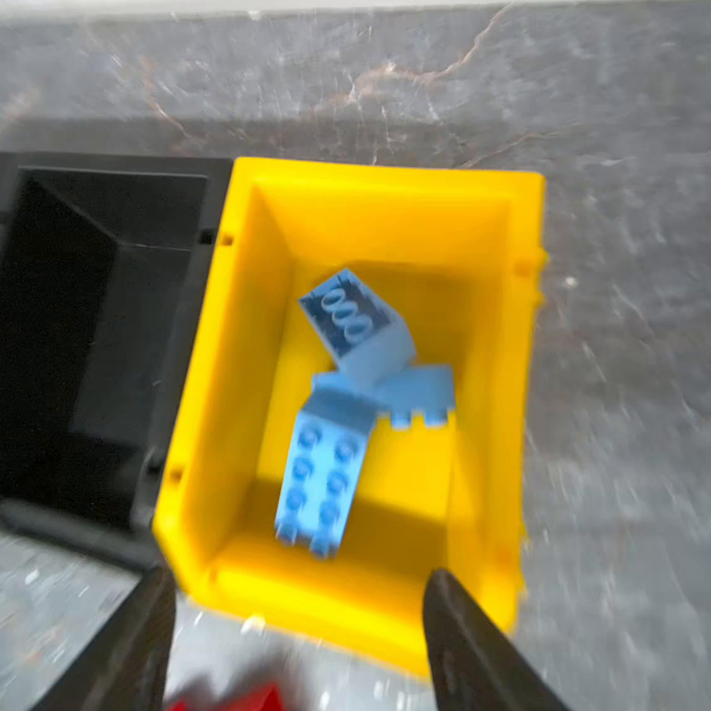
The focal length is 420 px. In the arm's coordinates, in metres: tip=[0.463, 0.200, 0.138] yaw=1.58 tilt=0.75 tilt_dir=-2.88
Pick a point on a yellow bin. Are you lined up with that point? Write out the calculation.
Yellow bin: pixel (239, 361)
Going straight down, the gripper lands at: (343, 528)
Error right in the image ≈ -0.040 m
Error up in the image ≈ 0.064 m
Image right, in the arm's axes = (cos(yaw), sin(yaw)) = (cos(1.58), sin(1.58)) = (-0.009, 1.000)
Image up, in the arm's axes = (-sin(yaw), cos(yaw)) = (-1.000, -0.009)
Move = error right × image right + error up × image up = -0.040 × (-0.009, 1.000) + 0.064 × (-1.000, -0.009) = (-0.064, -0.041) m
New position = tip + move = (0.463, 0.200) + (-0.064, -0.041) = (0.399, 0.159) m
Length of the move = √((-0.064)² + (-0.041)²) = 0.076 m
Lined up (within 0.02 m)? 0.076 ≥ 0.02, so no
